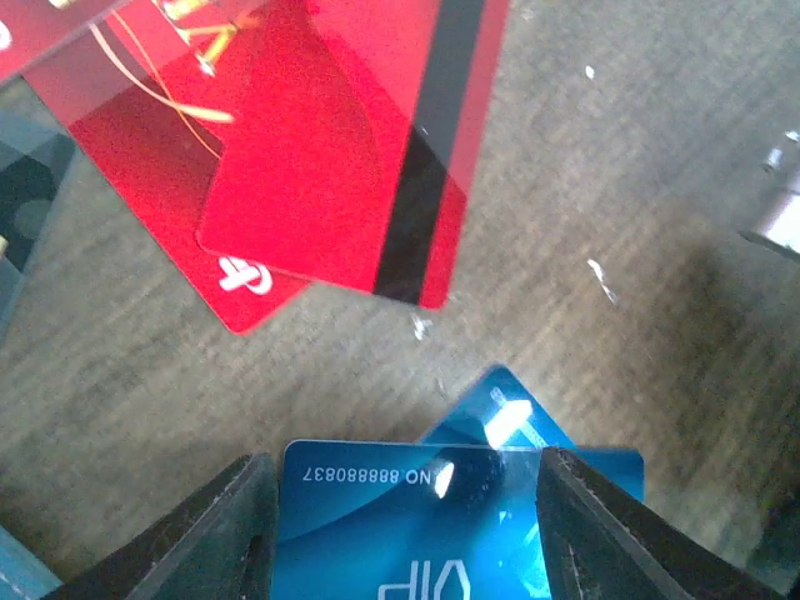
In this picture, the blue VIP card at (498,413) is positioned, with respect to the red card at (343,181), to the right.
Sliding the blue VIP card at (498,413) over to the red card at (343,181) would move it in the image in this vertical direction: up.
Toward the blue VIP card at (498,413), the bright blue credit card at (388,521) must move in the image in this vertical direction: up.
